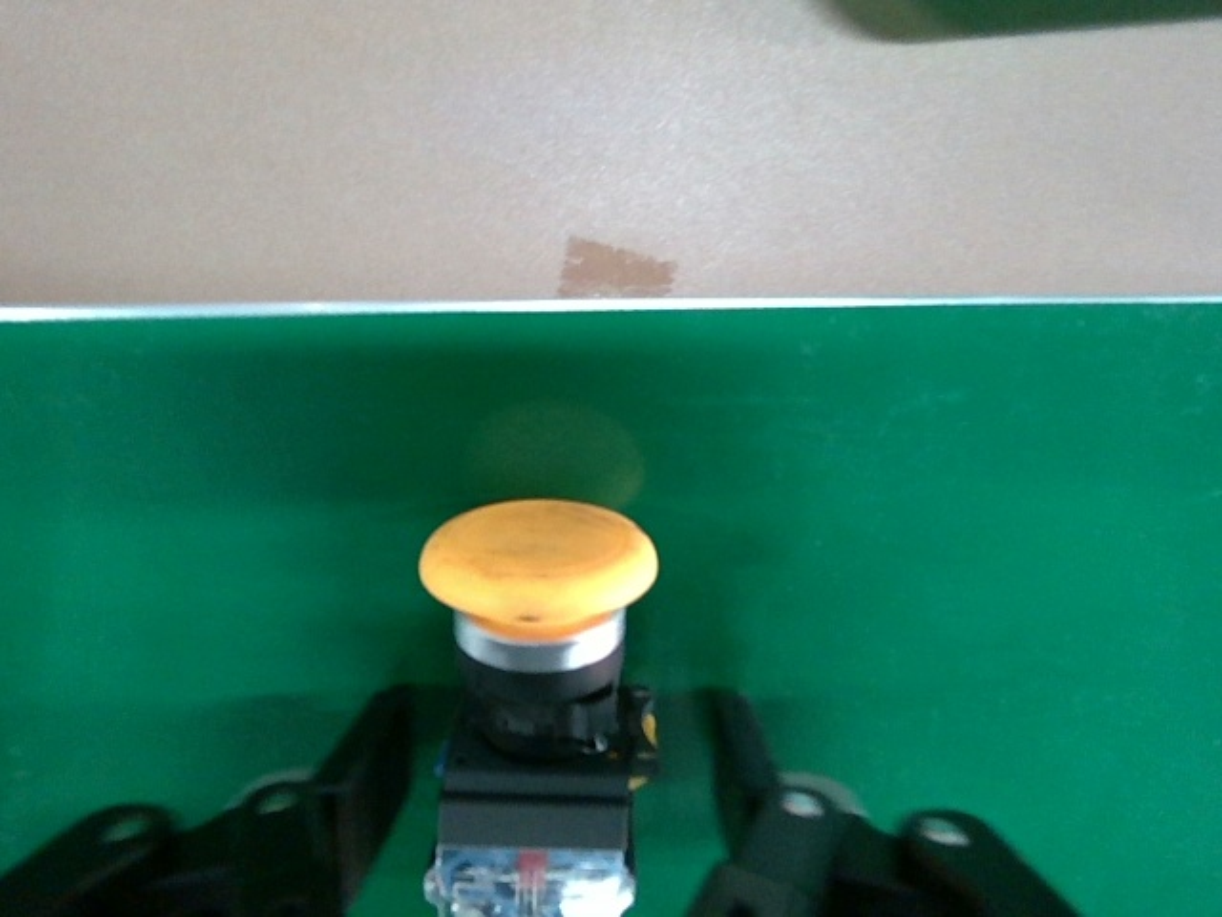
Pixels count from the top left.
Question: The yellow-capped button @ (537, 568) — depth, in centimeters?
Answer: 11.8 cm

